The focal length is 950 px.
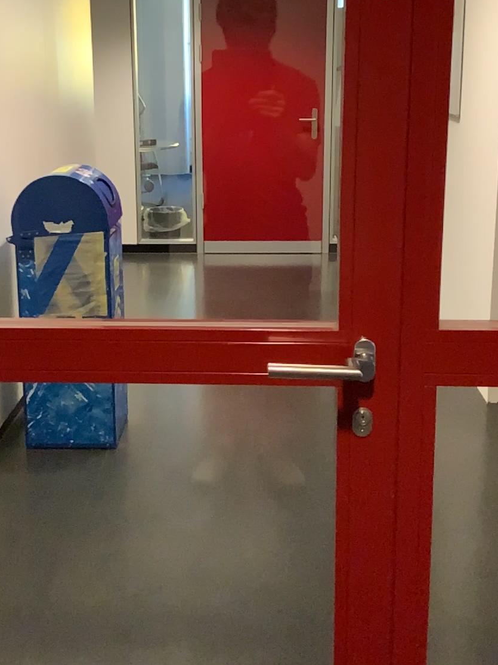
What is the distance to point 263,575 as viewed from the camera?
2904 mm

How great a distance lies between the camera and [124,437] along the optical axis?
12.8 feet

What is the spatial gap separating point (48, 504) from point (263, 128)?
1.50 meters

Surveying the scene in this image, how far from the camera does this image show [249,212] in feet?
10.4

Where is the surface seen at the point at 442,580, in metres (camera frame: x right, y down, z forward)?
(0.56, 0.72, 2.89)

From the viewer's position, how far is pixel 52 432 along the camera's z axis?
12.3 feet

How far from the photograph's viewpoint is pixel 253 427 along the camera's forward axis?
13.0ft

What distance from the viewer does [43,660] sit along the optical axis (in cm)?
247

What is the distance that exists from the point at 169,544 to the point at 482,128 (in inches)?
97.4

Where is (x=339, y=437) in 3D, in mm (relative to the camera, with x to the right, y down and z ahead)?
(143, 166, 1546)

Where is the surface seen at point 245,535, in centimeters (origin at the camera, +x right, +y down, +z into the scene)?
(-1, 66, 314)

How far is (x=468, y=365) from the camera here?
1487 millimetres

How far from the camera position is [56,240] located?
11.8 ft

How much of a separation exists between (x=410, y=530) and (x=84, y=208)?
2318mm

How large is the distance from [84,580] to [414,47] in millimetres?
2017

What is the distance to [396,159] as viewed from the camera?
1.40m
